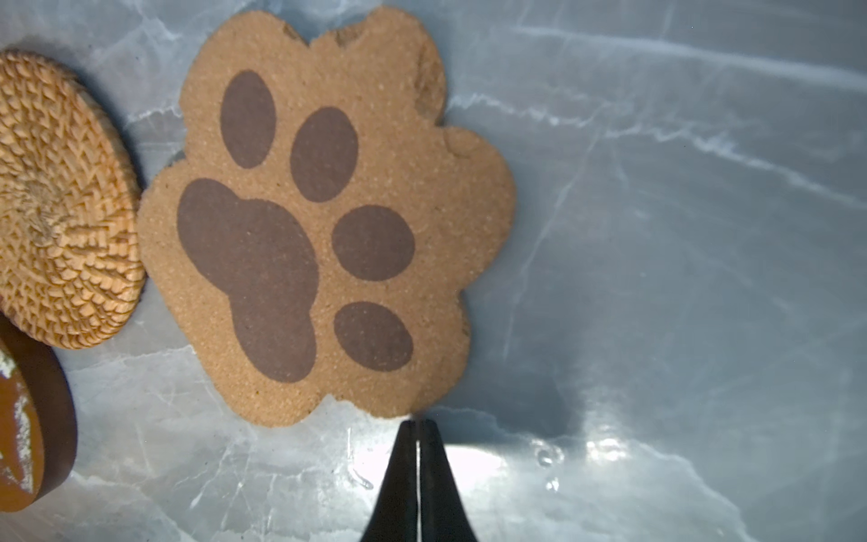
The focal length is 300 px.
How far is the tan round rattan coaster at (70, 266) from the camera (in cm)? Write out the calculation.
True size ≈ 10.1 cm
Edges: (72, 73), (72, 348)
Size in pixels = 348 − 73 = 275 px
Depth = focal length × true size ÷ size in pixels = 300 × 10.1 ÷ 275 = 11.0 cm
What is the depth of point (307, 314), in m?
0.096
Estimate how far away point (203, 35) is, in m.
0.097
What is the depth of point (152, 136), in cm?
10.8
